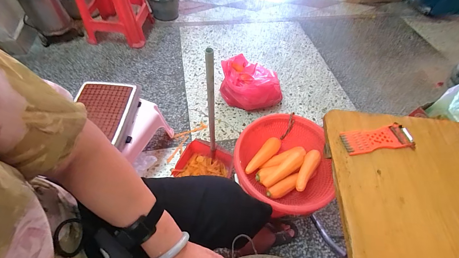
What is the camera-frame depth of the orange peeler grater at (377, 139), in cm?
50.4
